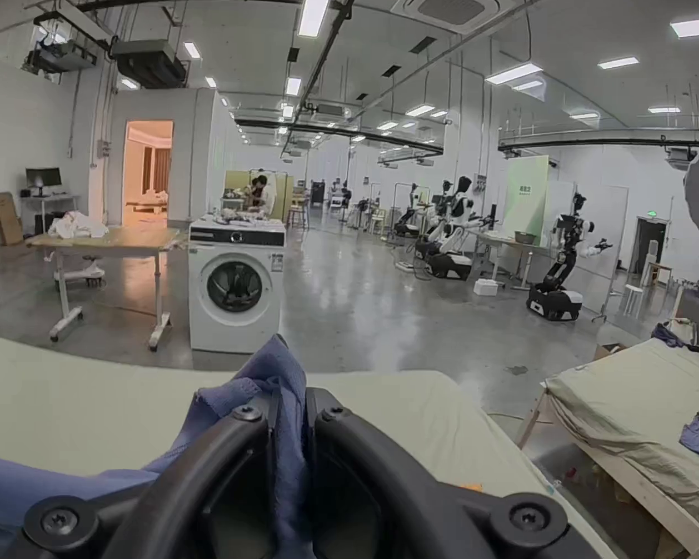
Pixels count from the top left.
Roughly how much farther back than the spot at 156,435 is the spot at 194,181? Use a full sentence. Relative to the camera, the spot at 194,181 is deeper than the spot at 156,435 by 5.27 m.
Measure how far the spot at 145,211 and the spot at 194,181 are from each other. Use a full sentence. The direct distance between the spot at 145,211 and the spot at 194,181 works out to 1.50 m.
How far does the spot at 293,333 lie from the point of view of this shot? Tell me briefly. The depth at the spot at 293,333 is 2.44 m.
